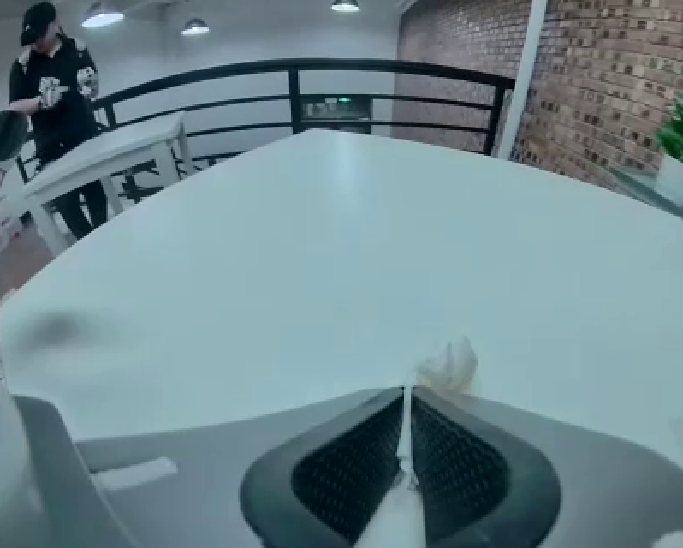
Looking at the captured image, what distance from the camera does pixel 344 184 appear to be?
0.298 m

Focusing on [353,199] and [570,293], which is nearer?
[570,293]

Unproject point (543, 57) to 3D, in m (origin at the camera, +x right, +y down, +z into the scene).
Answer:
(1.138, -1.352, 0.941)

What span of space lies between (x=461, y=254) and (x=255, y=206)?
209mm

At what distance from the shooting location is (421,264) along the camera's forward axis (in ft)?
0.608

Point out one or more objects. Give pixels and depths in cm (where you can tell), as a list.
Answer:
- table (380, 244): 20.7 cm
- tissue (451, 367)

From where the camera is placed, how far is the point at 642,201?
11.67 inches

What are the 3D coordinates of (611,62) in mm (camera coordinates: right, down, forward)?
(1158, -997, 528)

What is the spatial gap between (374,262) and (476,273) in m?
0.078

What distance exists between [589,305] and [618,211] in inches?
10.00

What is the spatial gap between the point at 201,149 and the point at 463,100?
175.96 inches

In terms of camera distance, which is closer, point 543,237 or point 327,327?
point 327,327

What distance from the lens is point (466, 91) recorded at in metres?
1.995

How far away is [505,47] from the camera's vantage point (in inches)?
49.64

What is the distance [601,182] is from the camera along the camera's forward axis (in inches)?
30.43

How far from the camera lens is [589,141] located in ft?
2.609

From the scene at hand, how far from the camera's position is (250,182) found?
0.318 m

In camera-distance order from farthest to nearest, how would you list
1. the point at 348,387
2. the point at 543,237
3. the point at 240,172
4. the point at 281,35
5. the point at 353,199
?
the point at 281,35 → the point at 240,172 → the point at 353,199 → the point at 543,237 → the point at 348,387
